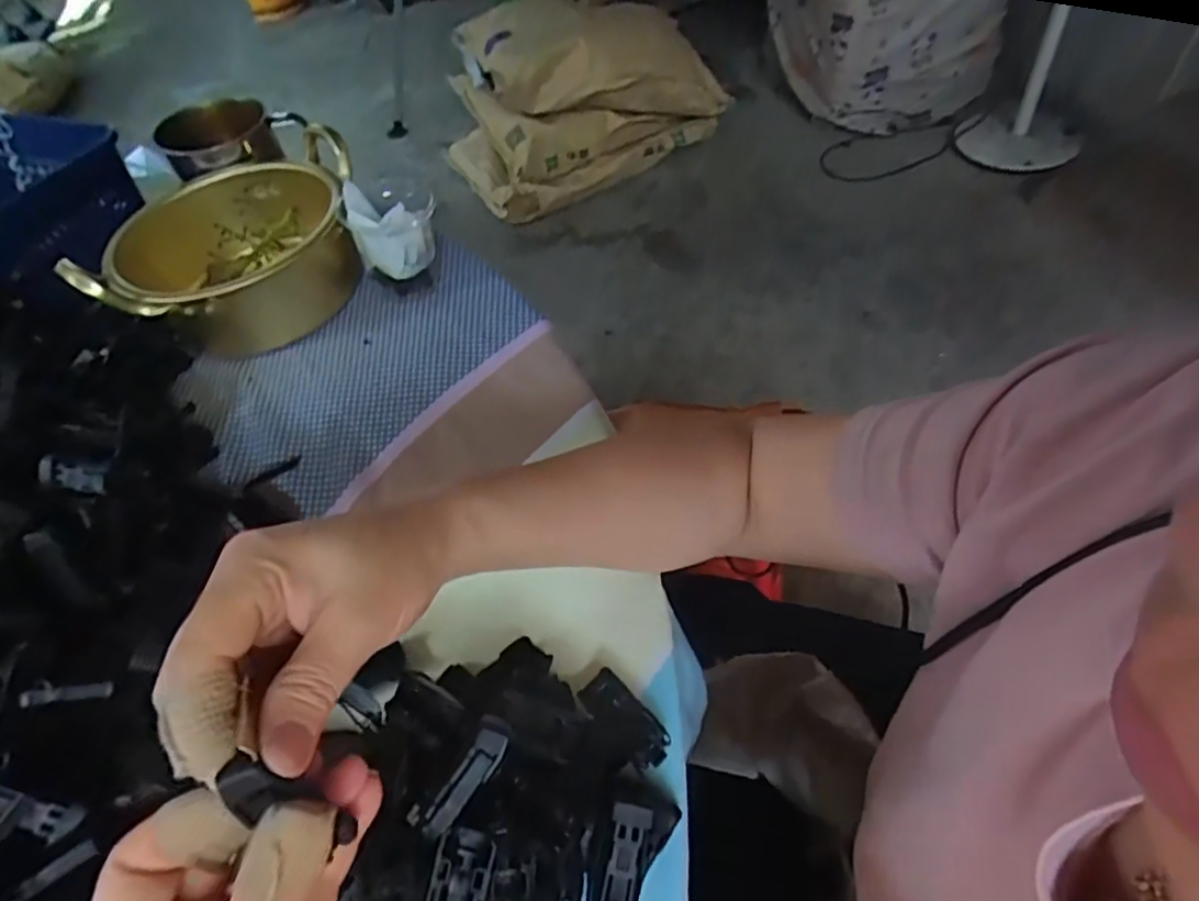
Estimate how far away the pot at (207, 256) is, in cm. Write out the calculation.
Endpoints: (62, 280), (344, 139)
Physical size ≈ 24.6 cm
Size in the image = sqrt((344 - 62)^2 + (280 - 139)^2) = 315 px
Focal length ≈ 670 px
Distance from the camera = focal length * physical size / size in the image = 670 * 24.6 / 315 = 52.3 cm
